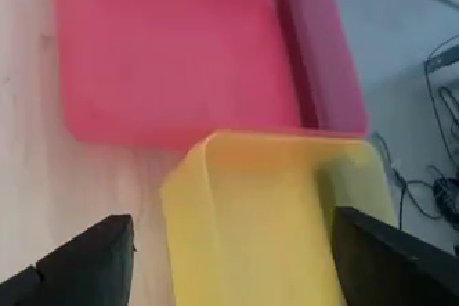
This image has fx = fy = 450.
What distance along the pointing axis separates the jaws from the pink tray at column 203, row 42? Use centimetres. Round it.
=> 32
